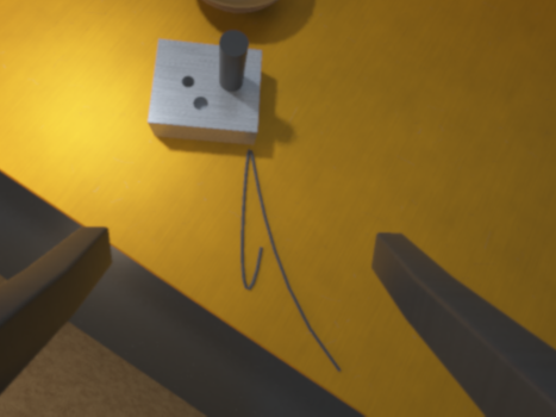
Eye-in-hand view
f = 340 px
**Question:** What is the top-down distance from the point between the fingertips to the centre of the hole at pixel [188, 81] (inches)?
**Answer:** 7.2

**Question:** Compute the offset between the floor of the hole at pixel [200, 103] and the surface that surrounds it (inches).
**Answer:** 0.5

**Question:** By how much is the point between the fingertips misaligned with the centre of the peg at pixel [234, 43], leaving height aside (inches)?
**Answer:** 7.2

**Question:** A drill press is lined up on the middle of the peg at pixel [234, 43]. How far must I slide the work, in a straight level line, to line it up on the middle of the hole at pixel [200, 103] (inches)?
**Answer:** 1.6

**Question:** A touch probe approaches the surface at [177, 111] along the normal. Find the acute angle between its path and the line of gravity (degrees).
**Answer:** 0

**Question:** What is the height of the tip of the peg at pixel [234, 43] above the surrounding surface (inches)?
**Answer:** 2.5

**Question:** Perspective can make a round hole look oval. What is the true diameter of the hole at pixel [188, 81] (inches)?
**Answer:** 0.5

